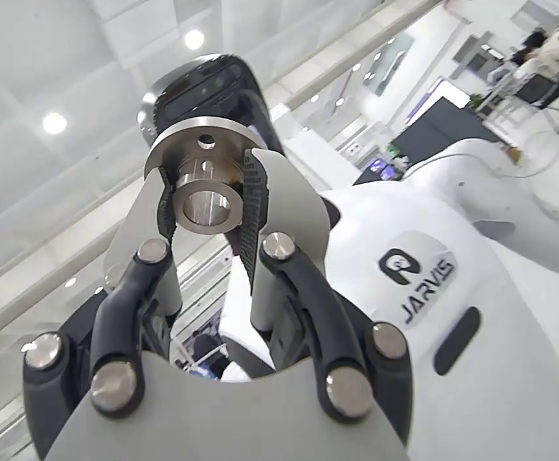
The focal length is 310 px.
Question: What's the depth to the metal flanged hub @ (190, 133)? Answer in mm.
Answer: 120mm from the camera.

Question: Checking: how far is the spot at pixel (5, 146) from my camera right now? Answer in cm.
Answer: Roughly 260.0cm.

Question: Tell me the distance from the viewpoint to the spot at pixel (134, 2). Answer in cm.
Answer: 242.1cm from the camera.

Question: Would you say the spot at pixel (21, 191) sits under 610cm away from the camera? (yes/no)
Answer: yes

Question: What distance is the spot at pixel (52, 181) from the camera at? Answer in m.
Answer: Depth: 3.274m.

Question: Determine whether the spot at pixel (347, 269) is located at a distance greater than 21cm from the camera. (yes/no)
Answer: yes

